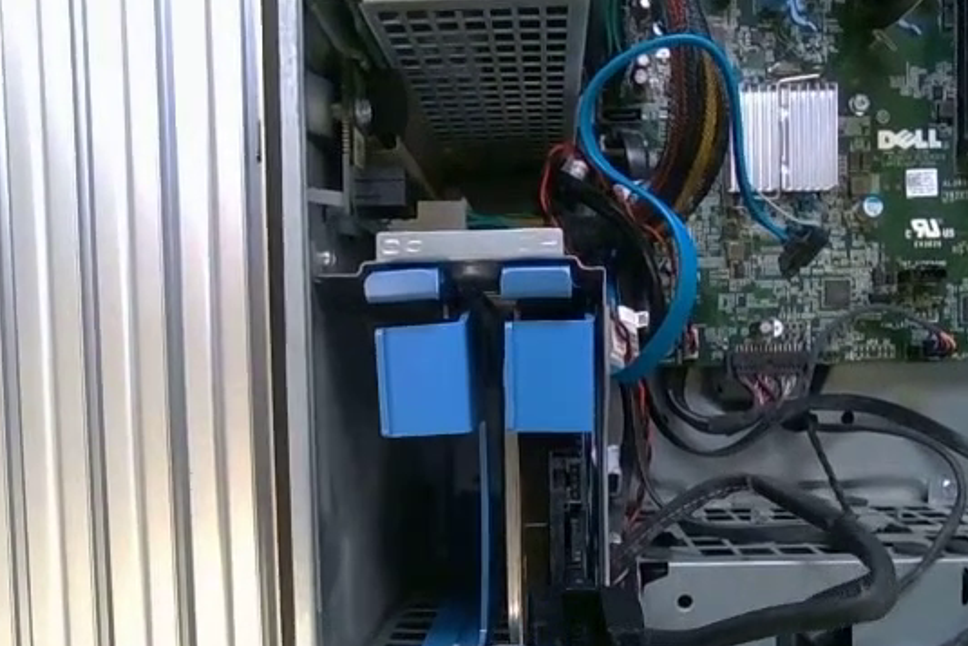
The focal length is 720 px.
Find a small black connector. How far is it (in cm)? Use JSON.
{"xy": [806, 241], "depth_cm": 29.1}
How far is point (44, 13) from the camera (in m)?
0.322
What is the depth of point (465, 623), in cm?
22.9
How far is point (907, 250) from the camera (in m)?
0.294
